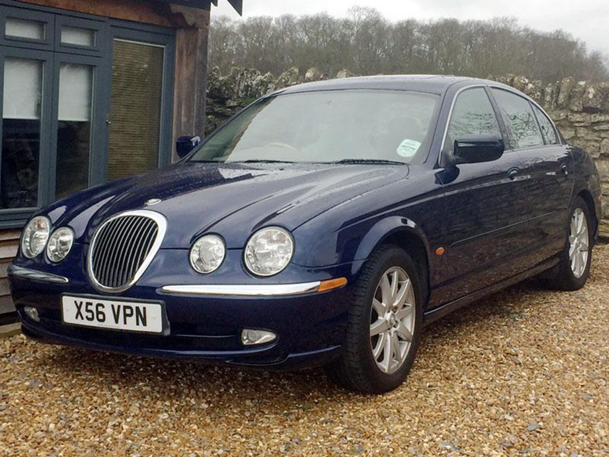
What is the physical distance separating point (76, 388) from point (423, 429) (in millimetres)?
1679

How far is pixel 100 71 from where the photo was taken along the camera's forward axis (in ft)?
24.8

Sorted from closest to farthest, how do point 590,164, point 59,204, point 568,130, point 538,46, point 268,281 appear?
point 268,281
point 59,204
point 590,164
point 568,130
point 538,46

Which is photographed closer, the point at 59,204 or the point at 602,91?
the point at 59,204

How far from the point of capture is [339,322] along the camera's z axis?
11.8ft

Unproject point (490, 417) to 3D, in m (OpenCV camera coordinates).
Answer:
(0.83, 0.85, 3.68)

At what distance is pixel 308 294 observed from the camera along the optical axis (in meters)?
3.45

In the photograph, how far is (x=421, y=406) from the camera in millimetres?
3807

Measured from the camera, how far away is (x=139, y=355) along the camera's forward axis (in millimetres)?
3650

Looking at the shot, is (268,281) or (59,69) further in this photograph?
(59,69)

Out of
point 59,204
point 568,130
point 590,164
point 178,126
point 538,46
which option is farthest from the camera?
point 538,46

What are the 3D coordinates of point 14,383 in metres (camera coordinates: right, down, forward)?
(-1.44, 0.77, 4.08)

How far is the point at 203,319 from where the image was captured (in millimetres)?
3445

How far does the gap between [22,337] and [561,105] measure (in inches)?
292

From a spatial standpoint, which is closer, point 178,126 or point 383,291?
point 383,291

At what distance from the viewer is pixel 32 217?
420 centimetres

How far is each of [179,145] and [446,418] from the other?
2714mm

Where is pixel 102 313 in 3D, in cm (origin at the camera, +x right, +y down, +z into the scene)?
(-89, 37, 363)

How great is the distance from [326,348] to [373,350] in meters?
0.37

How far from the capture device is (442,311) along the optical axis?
15.0ft

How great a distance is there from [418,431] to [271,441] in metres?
0.64

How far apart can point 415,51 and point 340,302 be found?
3123cm

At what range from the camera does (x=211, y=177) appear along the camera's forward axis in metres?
4.28
